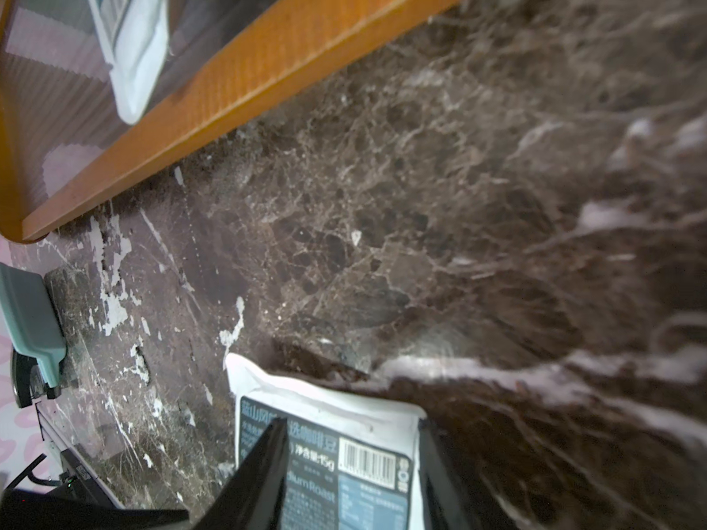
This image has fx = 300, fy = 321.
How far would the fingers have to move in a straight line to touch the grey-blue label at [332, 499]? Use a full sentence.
Distance from the claw tips to the grey-blue label at [332, 499] is estimated at 3.9 cm.
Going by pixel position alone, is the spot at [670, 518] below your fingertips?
Yes.
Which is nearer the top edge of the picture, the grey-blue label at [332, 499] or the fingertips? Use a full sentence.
The fingertips are closer to the top edge than the grey-blue label at [332, 499].
